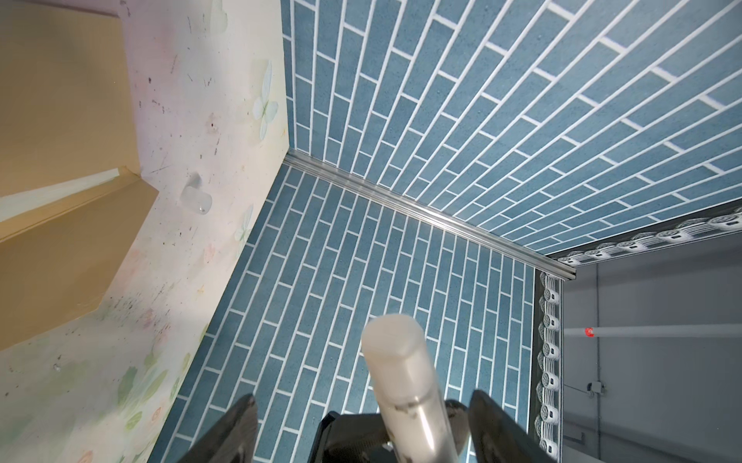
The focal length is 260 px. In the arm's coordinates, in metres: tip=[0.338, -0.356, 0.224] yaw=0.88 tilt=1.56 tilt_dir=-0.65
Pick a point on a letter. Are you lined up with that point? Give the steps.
Letter: at (60, 196)
Where the gripper would land if lowered vertically: (358, 403)
Gap right in the image: about -0.033 m
Gap up in the image: about -0.114 m, after correcting for the viewing angle (in raw pixels, the point is above the landing spot)
Image right, in the arm's axes = (cos(yaw), sin(yaw)) = (cos(0.88), sin(0.88)) = (0.637, 0.771)
Image up, in the arm's axes = (-sin(yaw), cos(yaw)) = (-0.771, 0.637)
Move = gap right * image right + gap up * image up = -0.033 * (0.637, 0.771) + (-0.114) * (-0.771, 0.637) = (0.067, -0.098) m
Goal = tip + move = (0.338, -0.356) + (0.067, -0.098) = (0.405, -0.454) m
Distance to move = sqrt(0.067^2 + (-0.098)^2) = 0.119 m
Lined up (within 0.02 m)? 0.119 >= 0.02, so no
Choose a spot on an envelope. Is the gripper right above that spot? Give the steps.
Envelope: at (60, 100)
Where the gripper would land if lowered vertically: (358, 403)
Gap right in the image: about 0.026 m, after correcting for the viewing angle (in raw pixels, the point is left of the landing spot)
Gap up in the image: about -0.119 m, after correcting for the viewing angle (in raw pixels, the point is above the landing spot)
Image right, in the arm's axes = (cos(yaw), sin(yaw)) = (cos(0.88), sin(0.88)) = (0.637, 0.771)
Image up, in the arm's axes = (-sin(yaw), cos(yaw)) = (-0.771, 0.637)
Move = gap right * image right + gap up * image up = 0.026 * (0.637, 0.771) + (-0.119) * (-0.771, 0.637) = (0.108, -0.056) m
Goal = tip + move = (0.338, -0.356) + (0.108, -0.056) = (0.446, -0.412) m
Distance to move = sqrt(0.108^2 + (-0.056)^2) = 0.122 m
Lined up (within 0.02 m)? 0.122 >= 0.02, so no
